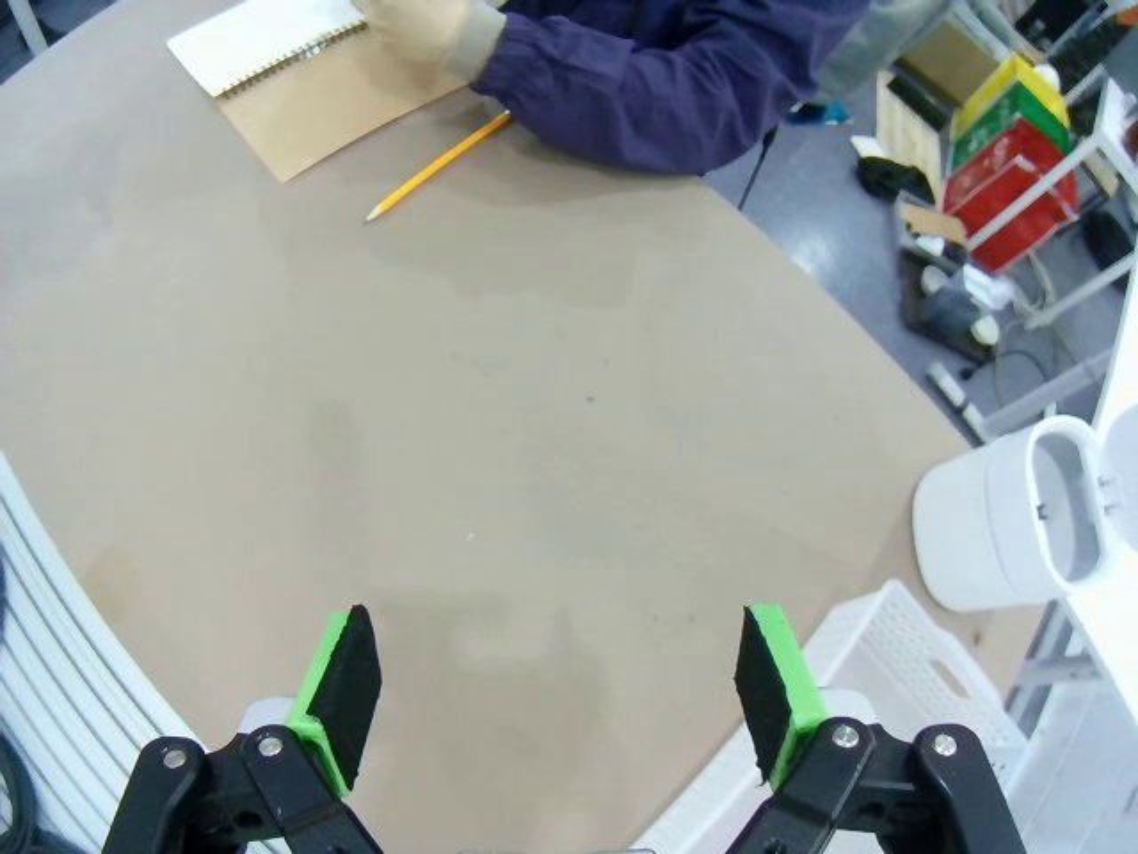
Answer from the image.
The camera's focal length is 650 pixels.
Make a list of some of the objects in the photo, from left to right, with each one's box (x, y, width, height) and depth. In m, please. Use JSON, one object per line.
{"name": "white plastic basket", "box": [0, 454, 192, 398], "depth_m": 0.324}
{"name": "spiral notebook", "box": [167, 0, 297, 181], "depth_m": 0.497}
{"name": "white plastic basket", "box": [804, 580, 222, 210], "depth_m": 0.433}
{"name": "white plastic trash bin", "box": [914, 416, 210, 196], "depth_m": 0.356}
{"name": "red box", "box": [944, 119, 135, 153], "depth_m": 1.493}
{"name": "green box", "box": [951, 82, 121, 91], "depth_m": 1.655}
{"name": "yellow box", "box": [951, 55, 119, 87], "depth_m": 1.756}

